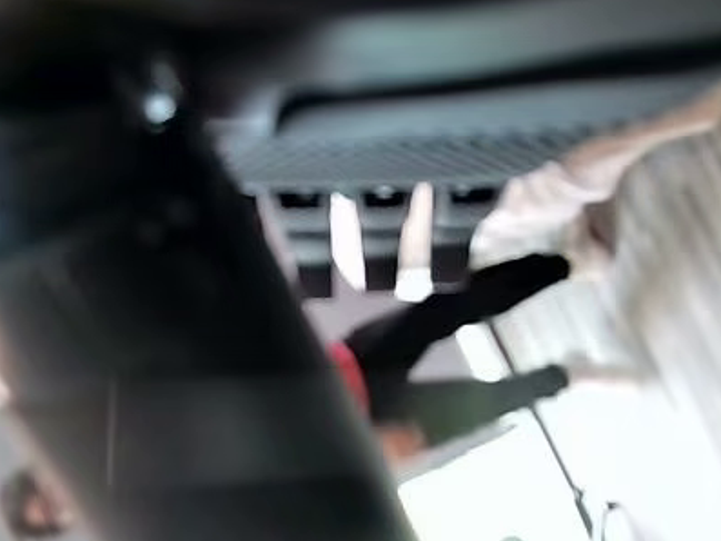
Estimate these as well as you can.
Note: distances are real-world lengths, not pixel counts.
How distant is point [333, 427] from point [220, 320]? They're about 2.1 centimetres apart.
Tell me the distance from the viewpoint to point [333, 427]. 7.3 centimetres.
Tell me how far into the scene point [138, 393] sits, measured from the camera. 6.1 centimetres from the camera.
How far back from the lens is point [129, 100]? 5.7 centimetres.
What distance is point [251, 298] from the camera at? Maybe 6.7 centimetres.
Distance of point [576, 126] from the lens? Roughly 6.7 centimetres.
